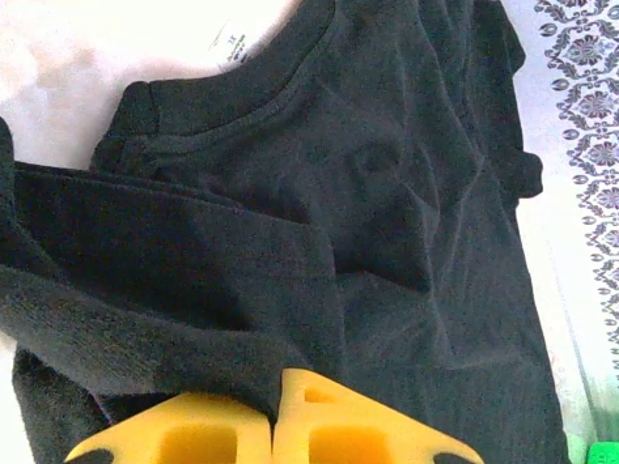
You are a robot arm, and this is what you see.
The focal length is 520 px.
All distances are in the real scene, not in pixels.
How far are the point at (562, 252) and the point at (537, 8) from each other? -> 313 mm
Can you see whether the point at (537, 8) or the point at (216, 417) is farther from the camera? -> the point at (537, 8)
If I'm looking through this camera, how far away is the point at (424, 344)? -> 312 mm
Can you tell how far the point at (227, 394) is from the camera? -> 80 mm
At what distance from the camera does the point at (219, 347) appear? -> 87 mm
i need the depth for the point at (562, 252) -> 668 mm
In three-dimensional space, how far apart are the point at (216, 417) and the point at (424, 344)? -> 256 mm
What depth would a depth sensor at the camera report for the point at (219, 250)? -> 186 mm
